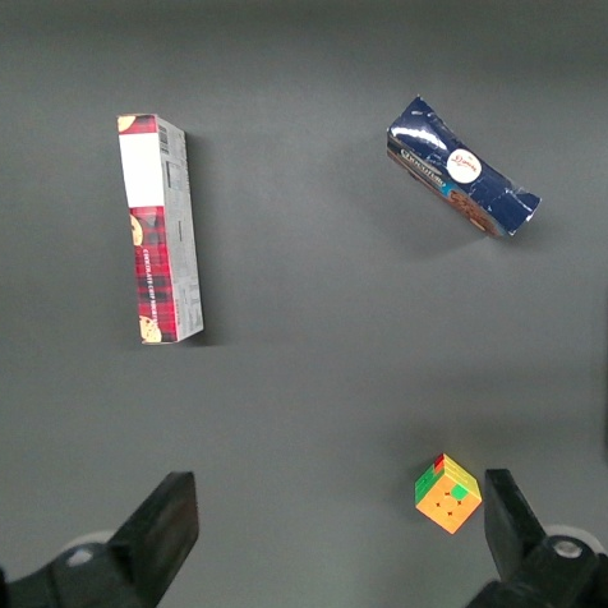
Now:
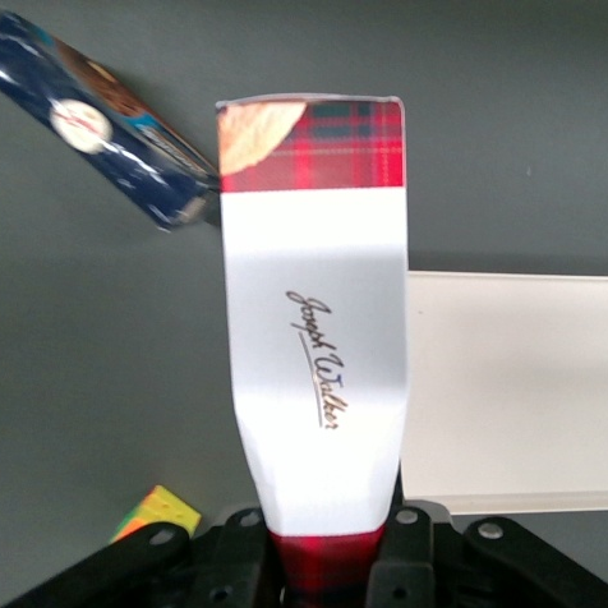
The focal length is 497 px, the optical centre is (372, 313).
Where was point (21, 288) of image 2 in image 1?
[347, 296]
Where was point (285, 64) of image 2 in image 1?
[546, 113]
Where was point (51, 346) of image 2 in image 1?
[366, 341]
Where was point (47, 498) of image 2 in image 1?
[358, 464]
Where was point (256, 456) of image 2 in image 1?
moved
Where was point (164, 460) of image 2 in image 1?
[447, 432]
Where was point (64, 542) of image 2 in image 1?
[369, 501]
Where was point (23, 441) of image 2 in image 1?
[342, 417]
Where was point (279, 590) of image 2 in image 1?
on the gripper
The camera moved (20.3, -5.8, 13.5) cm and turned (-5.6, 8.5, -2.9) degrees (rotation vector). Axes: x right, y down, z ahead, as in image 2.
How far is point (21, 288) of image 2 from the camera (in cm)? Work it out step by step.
Match in image 1: (347, 296)
Lens distortion: small
Corrected for the turn = (347, 296) rotated by (5.6, -8.5, 2.9) degrees = (274, 243)
Disparity in x = 274 - 21 = 253 px
Pixels from centre = 274 - 372 = -98 px
Depth = (focal length × move right - pixels from centre × move ahead) / disparity = (497 × 20.3 - (-98) × 13.5) / 253 = (10089.1 - (-1323)) / 253 = 11412.1 / 253 = 45.1 cm
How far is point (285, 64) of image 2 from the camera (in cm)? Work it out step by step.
Match in image 1: (546, 113)
Lens distortion: small
Corrected for the turn = (546, 113) rotated by (5.6, -8.5, 2.9) degrees = (483, 71)
Disparity in x = 483 - 285 = 198 px
Pixels from centre = 483 - 372 = 111 px
Depth = (focal length × move right - pixels from centre × move ahead) / disparity = (497 × 20.3 - 111 × 13.5) / 198 = (10089.1 - 1498.5) / 198 = 8590.6 / 198 = 43.4 cm
